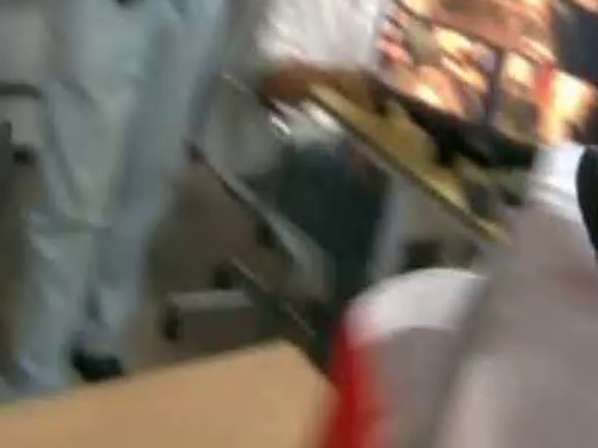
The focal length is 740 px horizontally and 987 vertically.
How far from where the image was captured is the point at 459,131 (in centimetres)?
146.4

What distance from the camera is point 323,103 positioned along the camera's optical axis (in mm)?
1779

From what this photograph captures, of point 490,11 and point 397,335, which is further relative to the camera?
point 490,11

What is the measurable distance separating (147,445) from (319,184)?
1262 millimetres

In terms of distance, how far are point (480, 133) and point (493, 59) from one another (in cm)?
10.9

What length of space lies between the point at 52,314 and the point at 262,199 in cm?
65.7

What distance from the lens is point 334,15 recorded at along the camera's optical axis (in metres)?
2.037

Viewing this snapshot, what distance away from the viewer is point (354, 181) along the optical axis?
5.980 feet

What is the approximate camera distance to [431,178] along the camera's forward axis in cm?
153.1

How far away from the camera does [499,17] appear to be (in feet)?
4.695

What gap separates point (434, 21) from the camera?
1431mm

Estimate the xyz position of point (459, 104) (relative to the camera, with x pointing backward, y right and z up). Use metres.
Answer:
(-1.445, 0.309, 0.176)

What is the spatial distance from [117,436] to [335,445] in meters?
0.416

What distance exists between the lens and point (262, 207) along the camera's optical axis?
6.981 feet

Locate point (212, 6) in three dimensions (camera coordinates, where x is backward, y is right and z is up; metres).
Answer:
(-1.800, -0.216, 0.409)

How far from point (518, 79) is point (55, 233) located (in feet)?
3.442

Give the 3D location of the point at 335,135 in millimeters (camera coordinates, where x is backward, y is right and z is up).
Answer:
(-1848, 90, 171)

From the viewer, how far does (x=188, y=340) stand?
2.414 meters

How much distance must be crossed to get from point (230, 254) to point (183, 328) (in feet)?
1.759
